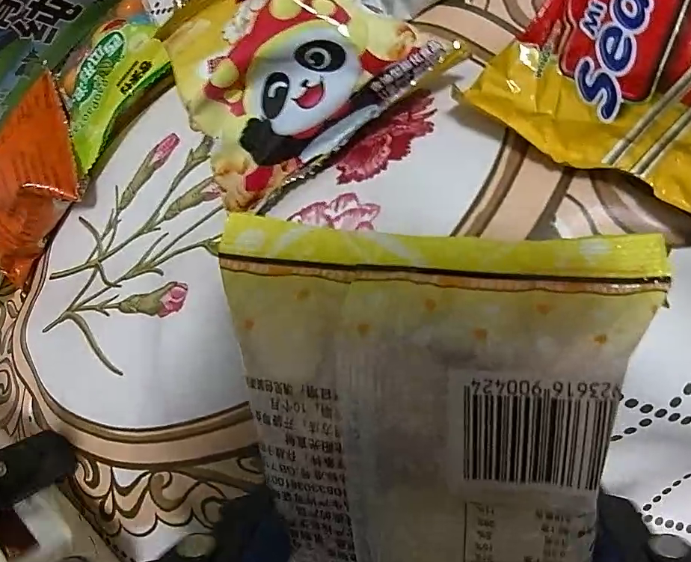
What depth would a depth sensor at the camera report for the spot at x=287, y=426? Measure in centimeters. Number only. 8.7
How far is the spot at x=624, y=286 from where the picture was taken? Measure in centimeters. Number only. 6.2
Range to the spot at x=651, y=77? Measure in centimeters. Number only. 10.8
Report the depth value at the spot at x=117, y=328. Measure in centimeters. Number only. 22.7
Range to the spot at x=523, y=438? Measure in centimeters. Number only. 7.2
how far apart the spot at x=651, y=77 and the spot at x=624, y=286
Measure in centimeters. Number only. 9.2
